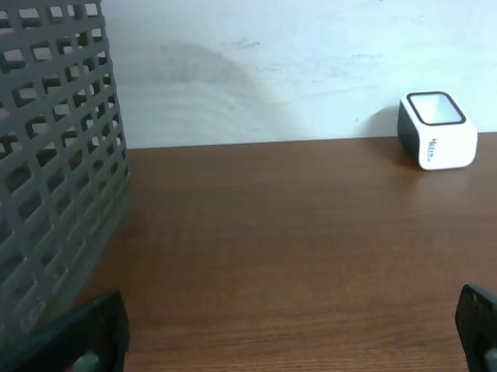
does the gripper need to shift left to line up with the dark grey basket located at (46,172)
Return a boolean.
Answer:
true
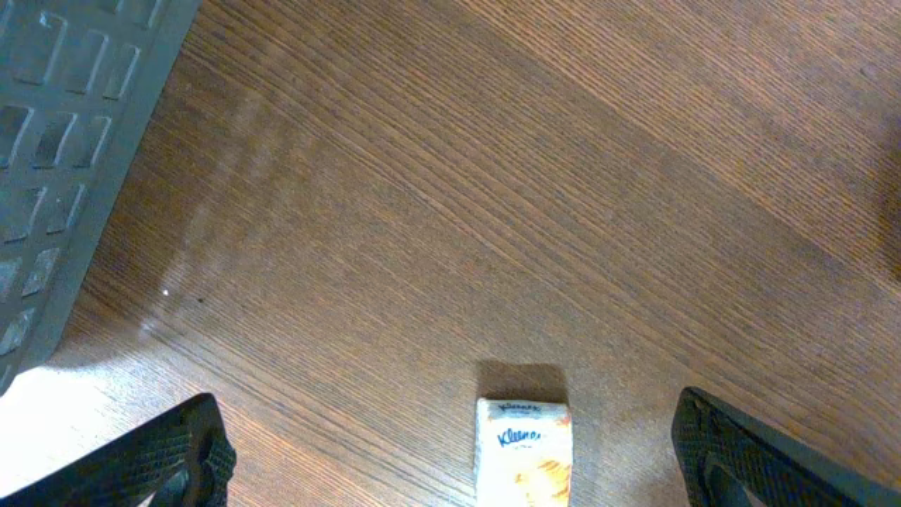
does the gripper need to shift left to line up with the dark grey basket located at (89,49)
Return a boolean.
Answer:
true
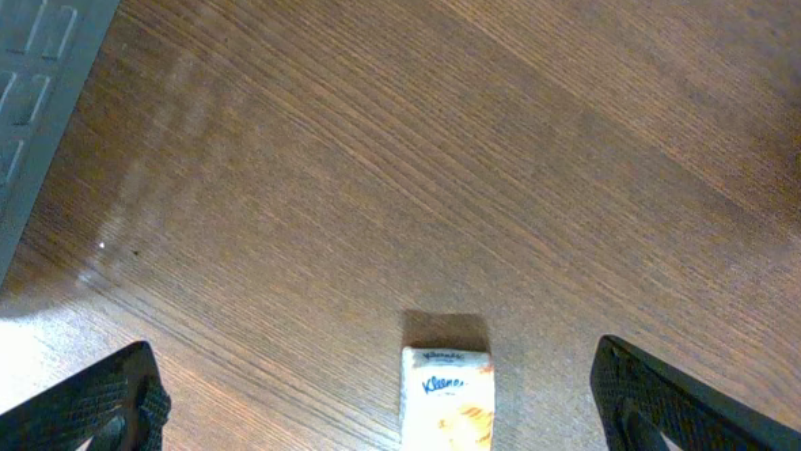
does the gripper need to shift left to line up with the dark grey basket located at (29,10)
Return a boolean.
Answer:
true
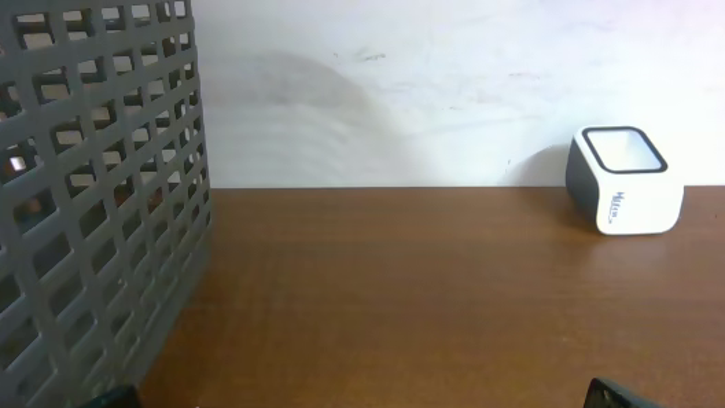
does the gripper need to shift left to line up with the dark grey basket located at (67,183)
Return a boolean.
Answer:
true
